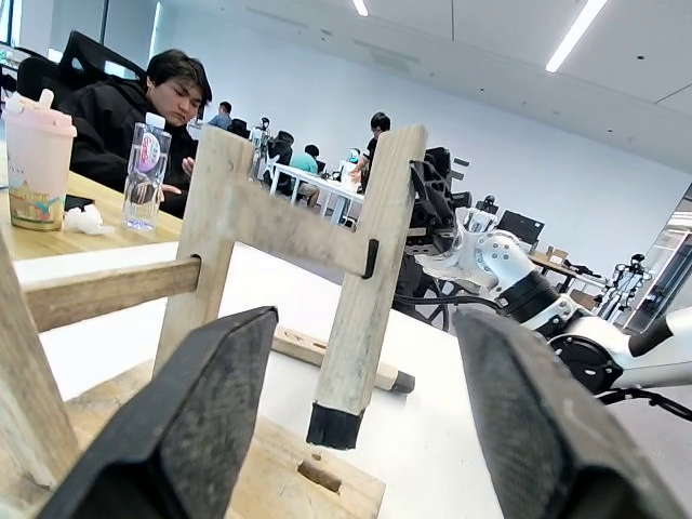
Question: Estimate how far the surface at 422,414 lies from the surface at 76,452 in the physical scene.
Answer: 32.7 centimeters

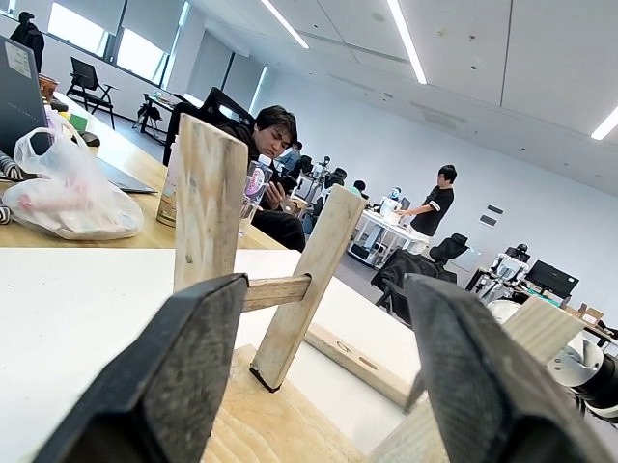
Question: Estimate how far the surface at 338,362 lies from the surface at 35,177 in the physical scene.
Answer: 52.2 centimeters

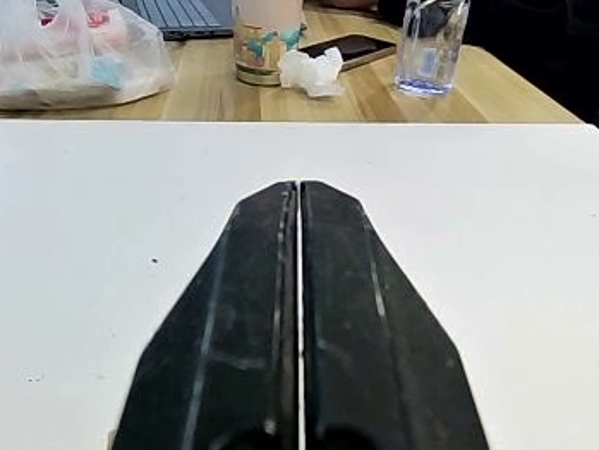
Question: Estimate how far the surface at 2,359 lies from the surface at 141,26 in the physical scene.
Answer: 36.9 centimeters

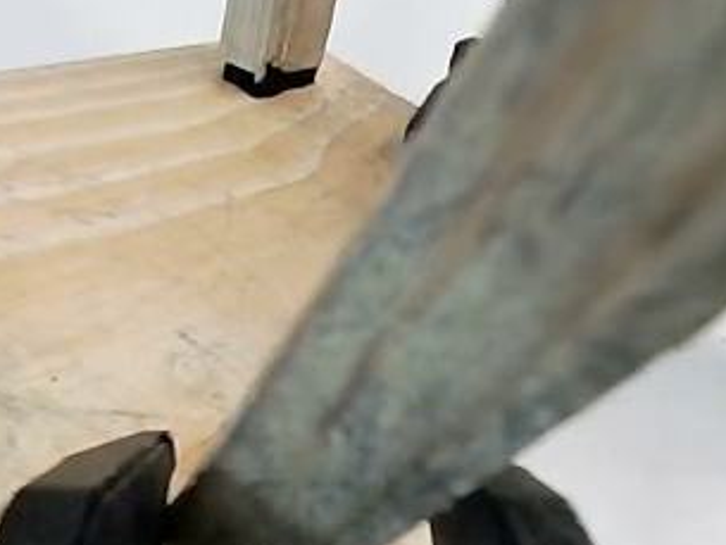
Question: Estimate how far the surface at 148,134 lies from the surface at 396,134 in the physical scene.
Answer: 9.7 centimeters

